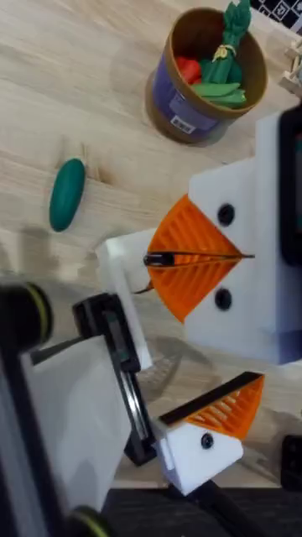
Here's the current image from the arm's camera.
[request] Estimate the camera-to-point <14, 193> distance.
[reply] 36.0cm.
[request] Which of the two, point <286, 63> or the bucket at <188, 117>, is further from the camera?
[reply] Point <286, 63>.
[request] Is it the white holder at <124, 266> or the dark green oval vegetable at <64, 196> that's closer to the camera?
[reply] The white holder.
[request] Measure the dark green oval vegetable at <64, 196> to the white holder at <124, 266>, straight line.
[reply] 18.5cm.
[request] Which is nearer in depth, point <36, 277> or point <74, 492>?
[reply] Point <74, 492>.
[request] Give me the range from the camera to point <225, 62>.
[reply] 37.8cm.
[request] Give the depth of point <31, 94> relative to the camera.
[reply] 38.4cm.
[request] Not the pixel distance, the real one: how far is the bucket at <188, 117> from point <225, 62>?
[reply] 7.9cm.
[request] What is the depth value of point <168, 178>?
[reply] 43.5cm.
